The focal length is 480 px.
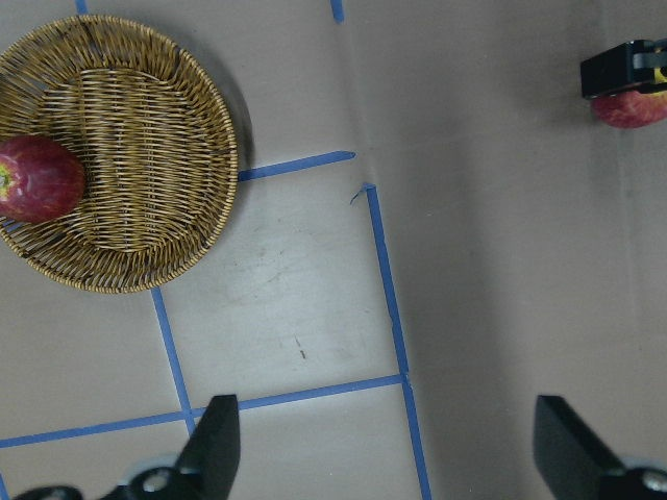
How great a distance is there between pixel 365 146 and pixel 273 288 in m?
0.170

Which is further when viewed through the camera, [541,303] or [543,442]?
[541,303]

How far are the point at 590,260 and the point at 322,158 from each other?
285 mm

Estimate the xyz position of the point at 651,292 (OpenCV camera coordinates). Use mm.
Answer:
(315, 43, 482)

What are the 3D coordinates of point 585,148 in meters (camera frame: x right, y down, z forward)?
(0.237, -0.097, 0.462)

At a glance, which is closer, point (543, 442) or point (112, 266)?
point (543, 442)

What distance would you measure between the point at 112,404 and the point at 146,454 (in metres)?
0.068

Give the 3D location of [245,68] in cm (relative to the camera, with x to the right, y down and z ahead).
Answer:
(-8.9, -17.3, 46.2)

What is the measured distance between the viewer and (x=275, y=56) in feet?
1.507

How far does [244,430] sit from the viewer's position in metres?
0.524

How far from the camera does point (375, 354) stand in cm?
50.4

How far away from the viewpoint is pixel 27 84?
0.451 metres

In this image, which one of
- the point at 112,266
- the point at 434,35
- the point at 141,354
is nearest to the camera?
the point at 434,35

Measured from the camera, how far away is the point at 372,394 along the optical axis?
20.13 inches

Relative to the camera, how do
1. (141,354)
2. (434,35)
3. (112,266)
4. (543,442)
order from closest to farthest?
(543,442)
(434,35)
(112,266)
(141,354)

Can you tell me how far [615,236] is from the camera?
475 millimetres

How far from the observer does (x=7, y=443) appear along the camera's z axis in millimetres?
537

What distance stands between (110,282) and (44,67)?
0.210 meters

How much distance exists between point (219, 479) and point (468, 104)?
1.372ft

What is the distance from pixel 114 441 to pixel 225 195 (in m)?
0.310

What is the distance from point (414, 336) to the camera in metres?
0.499

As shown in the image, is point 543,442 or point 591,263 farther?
point 591,263

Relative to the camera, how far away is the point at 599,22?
444 millimetres
